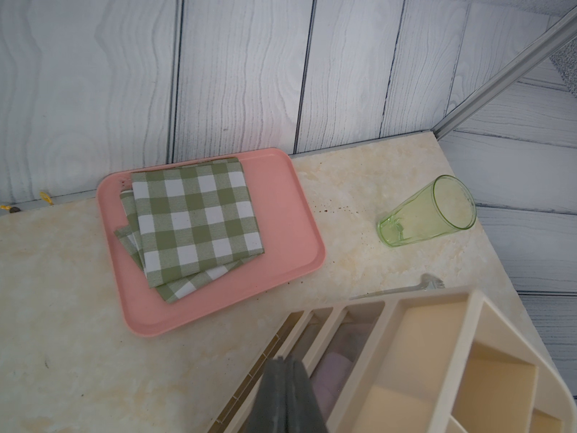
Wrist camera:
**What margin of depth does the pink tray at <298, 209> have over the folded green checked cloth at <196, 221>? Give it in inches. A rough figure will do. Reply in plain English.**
Roughly 4 inches.

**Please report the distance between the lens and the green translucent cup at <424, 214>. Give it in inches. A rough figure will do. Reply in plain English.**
15 inches, roughly.

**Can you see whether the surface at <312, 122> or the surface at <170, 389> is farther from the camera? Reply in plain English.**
I'd go with the surface at <312, 122>.

